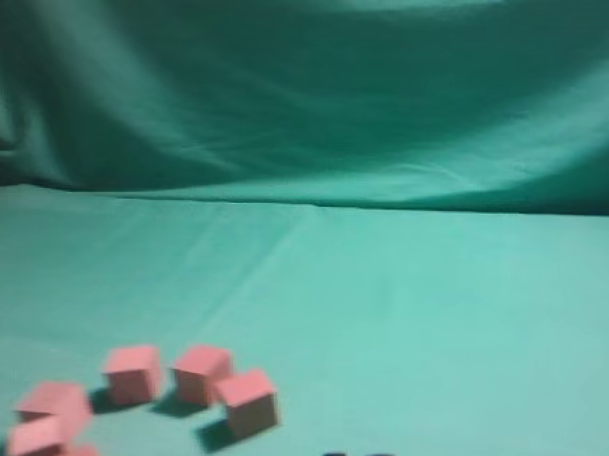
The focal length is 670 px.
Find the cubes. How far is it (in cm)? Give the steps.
Pixel: (247, 403)
Edge pixels: (239, 373), (260, 432)
Size in the image = sqrt((260 - 239)**2 + (432 - 373)**2) = 63 px
Actual size ~ 4.0 cm
Distance from the camera = focal length * actual size / size in the image = 670 * 4.0 / 63 = 42.5 cm
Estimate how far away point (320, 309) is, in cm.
55.2
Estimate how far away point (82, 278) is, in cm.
66.0
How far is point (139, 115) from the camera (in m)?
0.84
